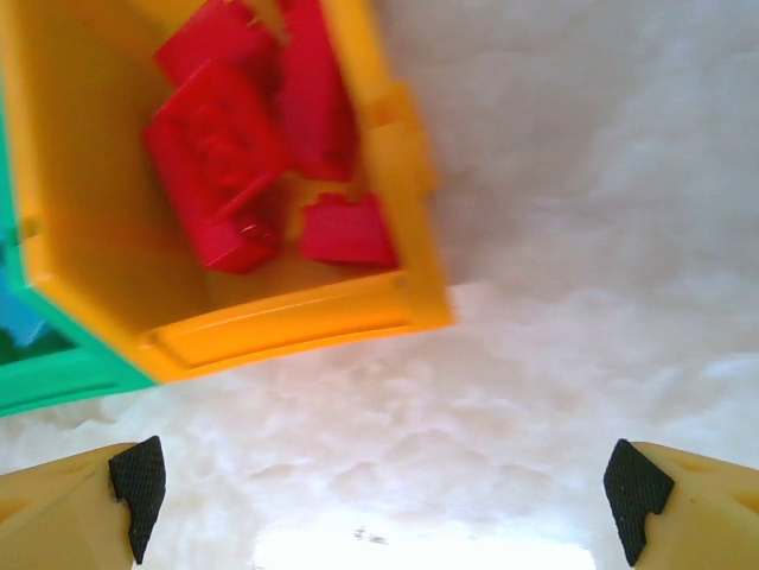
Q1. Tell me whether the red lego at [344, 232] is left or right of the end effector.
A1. left

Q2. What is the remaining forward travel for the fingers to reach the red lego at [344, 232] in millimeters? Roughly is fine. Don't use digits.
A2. eighty-eight millimetres

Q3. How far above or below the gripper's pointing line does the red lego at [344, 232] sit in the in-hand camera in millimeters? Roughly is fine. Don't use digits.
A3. up nineteen millimetres

